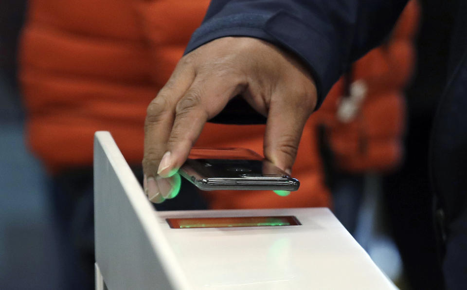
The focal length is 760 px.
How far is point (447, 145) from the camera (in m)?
0.62
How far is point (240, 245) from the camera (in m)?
0.48
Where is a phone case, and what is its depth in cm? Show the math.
Location: (234, 171)
Endpoints: (184, 164), (297, 180)
Apparent size = sqrt((297 - 184)^2 + (180 - 164)^2) = 114 px
Real size ≈ 7.8 cm
Depth = focal length * real size / apparent size = 760 * 7.8 / 114 = 52.0 cm
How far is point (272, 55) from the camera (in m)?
0.60
